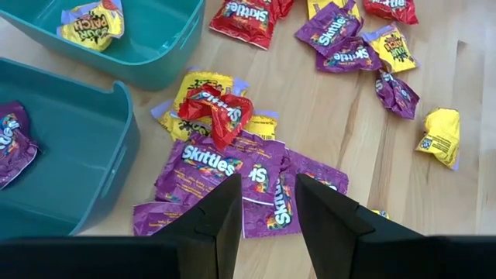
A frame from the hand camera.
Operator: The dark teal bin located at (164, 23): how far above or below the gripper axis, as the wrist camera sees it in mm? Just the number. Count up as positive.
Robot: 89
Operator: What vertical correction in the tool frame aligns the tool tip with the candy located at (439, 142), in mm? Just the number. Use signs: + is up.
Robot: -49
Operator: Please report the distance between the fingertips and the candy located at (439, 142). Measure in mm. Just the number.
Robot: 294
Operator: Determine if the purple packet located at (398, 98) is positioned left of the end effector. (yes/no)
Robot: no
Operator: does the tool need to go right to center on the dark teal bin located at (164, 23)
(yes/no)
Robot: no
